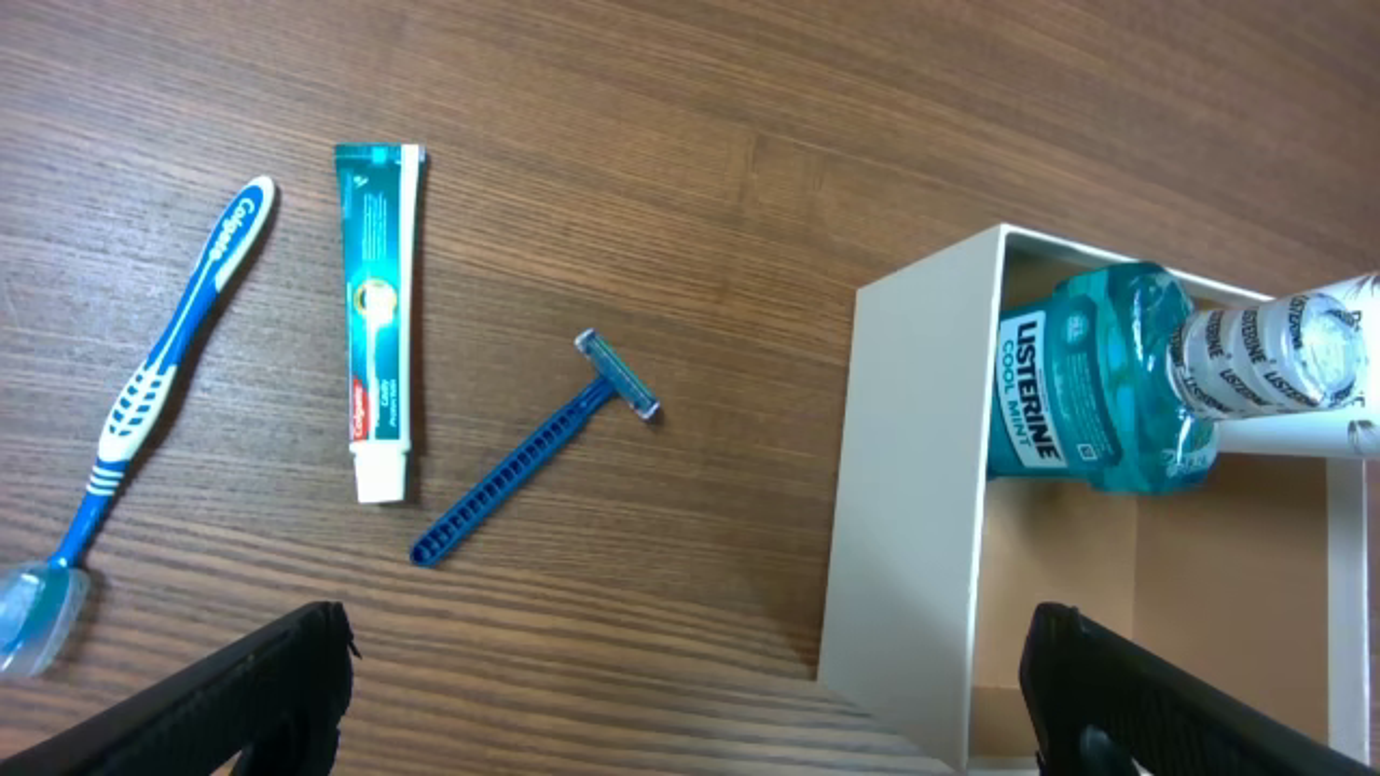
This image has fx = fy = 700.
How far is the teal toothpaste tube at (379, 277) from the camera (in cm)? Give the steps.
True size ≈ 14.1 cm
Endpoints: (379, 145), (379, 501)
Apparent size = 501 - 145 = 356 px
Depth = focal length × true size / apparent size = 700 × 14.1 / 356 = 27.7 cm
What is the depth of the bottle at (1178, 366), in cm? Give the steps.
True size ≈ 6.3 cm
Endpoints: (1169, 491), (1185, 291)
Apparent size = √((1185 - 1169)² + (491 - 291)²) = 201 px
Depth = focal length × true size / apparent size = 700 × 6.3 / 201 = 21.9 cm
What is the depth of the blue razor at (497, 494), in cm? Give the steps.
True size ≈ 10.8 cm
Endpoints: (426, 566), (624, 367)
Apparent size = √((624 - 426)² + (566 - 367)²) = 281 px
Depth = focal length × true size / apparent size = 700 × 10.8 / 281 = 26.9 cm
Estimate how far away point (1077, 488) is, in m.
0.36
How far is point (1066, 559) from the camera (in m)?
0.36
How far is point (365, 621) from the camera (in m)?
0.27
